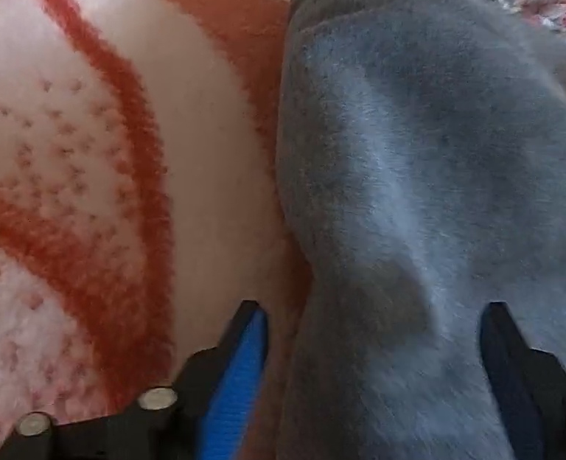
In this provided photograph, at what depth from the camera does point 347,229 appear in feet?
0.423

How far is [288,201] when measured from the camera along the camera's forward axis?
148 millimetres

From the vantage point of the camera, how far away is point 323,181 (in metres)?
0.139

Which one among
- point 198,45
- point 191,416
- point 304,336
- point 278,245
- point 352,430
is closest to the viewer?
point 191,416

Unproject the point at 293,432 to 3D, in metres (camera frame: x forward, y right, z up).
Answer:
(0.121, 0.001, -0.058)

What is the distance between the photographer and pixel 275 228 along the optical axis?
0.189 meters

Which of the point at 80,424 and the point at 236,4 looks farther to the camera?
the point at 236,4

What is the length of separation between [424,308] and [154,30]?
0.204 meters

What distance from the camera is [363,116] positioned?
147 mm

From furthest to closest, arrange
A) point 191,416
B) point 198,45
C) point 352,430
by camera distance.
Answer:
1. point 198,45
2. point 352,430
3. point 191,416

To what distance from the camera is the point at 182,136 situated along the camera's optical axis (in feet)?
0.667

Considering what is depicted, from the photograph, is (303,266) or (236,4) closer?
(303,266)

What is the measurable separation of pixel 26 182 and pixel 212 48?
4.69 inches

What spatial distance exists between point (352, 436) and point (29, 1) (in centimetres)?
26.0

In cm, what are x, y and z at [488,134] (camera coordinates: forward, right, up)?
(14.4, 7.1, 3.3)

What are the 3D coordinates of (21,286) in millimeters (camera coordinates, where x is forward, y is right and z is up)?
(156, -104, -24)

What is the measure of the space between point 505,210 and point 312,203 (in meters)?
0.065

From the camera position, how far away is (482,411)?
0.345ft

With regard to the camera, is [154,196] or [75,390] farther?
[154,196]

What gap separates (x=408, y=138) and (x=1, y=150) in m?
0.182

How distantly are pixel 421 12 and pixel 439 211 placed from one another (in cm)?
8.2

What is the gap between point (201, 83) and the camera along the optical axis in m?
0.218

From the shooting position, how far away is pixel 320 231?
131 millimetres
